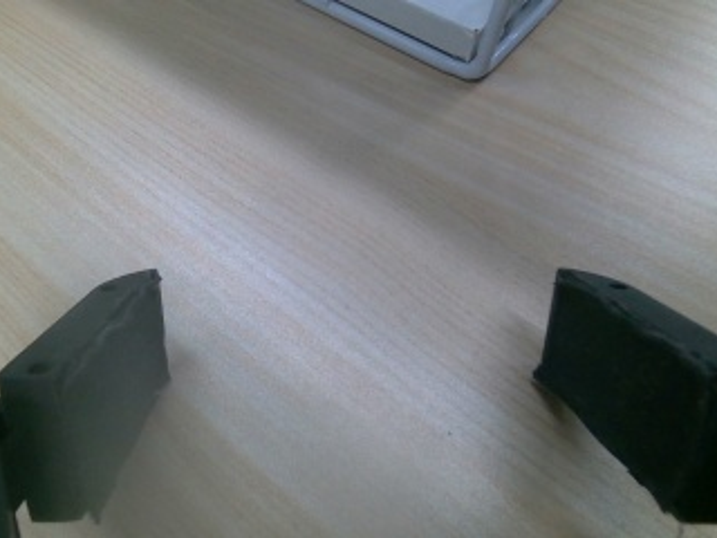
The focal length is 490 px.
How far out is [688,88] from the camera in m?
0.15

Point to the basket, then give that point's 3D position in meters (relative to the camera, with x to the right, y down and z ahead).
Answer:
(462,34), at (0.028, -0.064, 0.135)

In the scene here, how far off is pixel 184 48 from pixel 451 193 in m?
0.09

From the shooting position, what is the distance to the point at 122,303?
0.07 metres

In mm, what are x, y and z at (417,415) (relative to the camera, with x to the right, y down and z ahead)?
(12, 29, 99)

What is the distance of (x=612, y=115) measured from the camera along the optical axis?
5.60 inches

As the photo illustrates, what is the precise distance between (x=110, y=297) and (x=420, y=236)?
7.1 centimetres

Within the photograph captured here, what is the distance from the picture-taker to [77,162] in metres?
0.12

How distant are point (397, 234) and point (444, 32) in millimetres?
61

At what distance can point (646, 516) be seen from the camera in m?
0.09

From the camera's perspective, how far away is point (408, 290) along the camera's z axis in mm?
112

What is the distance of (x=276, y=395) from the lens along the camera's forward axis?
9.8 cm

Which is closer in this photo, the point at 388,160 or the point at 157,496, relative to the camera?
the point at 157,496

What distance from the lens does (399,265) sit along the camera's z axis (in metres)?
0.12

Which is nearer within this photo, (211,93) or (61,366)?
(61,366)

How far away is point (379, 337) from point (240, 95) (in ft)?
0.27

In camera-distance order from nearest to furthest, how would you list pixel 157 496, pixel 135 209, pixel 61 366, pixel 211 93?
1. pixel 61 366
2. pixel 157 496
3. pixel 135 209
4. pixel 211 93

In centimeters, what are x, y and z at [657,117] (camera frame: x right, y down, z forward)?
(8.2, -4.2, 14.3)
